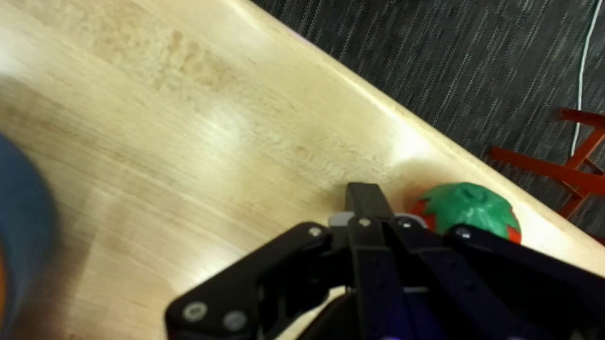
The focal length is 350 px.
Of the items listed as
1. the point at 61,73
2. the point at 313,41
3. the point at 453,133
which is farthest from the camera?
the point at 453,133

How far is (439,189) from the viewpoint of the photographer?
164 millimetres

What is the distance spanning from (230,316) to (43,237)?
0.110 metres

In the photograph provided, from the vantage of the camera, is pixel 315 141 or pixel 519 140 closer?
pixel 315 141

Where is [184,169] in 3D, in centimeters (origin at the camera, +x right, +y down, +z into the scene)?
(-5.5, -0.1, 16.1)

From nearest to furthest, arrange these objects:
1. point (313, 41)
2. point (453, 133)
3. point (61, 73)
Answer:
point (61, 73)
point (313, 41)
point (453, 133)

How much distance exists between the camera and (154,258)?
171 millimetres

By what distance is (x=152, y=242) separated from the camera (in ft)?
0.554

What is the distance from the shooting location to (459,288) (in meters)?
0.087

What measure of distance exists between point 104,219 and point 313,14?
1.078 m

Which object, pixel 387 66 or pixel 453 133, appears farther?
pixel 453 133

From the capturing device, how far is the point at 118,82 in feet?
0.490

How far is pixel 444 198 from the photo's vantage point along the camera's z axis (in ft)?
0.515

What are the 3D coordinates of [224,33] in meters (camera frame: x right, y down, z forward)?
(-0.034, -0.059, 0.149)

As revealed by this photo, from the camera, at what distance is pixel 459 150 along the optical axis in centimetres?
17.6

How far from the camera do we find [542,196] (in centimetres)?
131.0

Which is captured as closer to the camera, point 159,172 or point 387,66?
point 159,172

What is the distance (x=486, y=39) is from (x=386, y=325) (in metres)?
1.330

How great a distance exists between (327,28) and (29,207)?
1.102m

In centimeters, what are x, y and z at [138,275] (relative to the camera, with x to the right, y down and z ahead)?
(-8.2, 5.2, 17.3)

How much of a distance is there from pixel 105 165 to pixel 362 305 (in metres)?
0.135

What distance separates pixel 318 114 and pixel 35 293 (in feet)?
0.537

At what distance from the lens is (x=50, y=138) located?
0.152 metres
